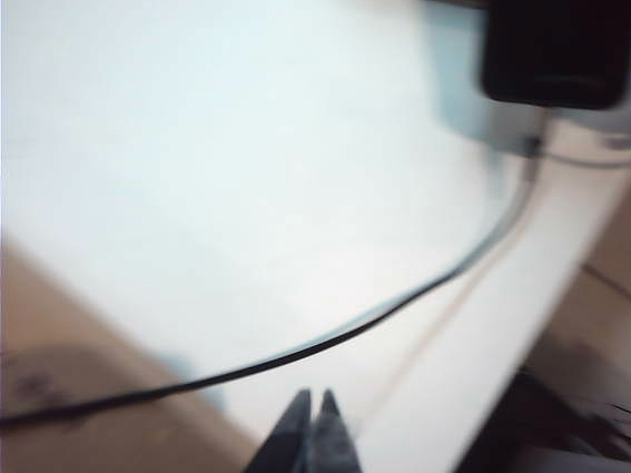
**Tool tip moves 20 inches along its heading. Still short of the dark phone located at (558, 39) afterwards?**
No.

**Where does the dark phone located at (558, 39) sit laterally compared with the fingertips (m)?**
0.109 to the right

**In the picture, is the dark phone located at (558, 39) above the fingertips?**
Yes.

